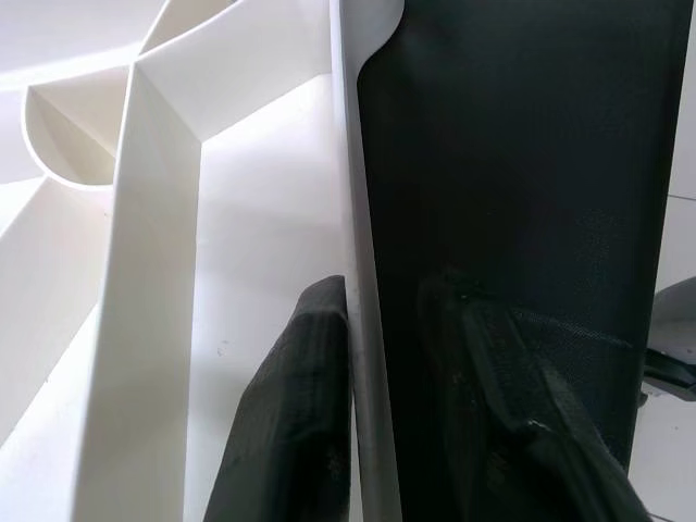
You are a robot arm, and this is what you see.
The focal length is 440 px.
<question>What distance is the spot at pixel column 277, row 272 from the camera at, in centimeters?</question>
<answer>About 12.7 centimeters</answer>
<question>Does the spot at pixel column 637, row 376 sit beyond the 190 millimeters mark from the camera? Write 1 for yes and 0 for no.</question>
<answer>0</answer>
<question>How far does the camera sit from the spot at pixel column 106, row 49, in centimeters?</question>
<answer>About 16.4 centimeters</answer>
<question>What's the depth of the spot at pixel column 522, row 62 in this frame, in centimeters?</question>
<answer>About 13.6 centimeters</answer>
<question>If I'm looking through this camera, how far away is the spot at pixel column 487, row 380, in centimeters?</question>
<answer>About 6.1 centimeters</answer>
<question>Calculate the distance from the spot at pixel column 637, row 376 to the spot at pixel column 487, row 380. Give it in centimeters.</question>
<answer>About 6.4 centimeters</answer>
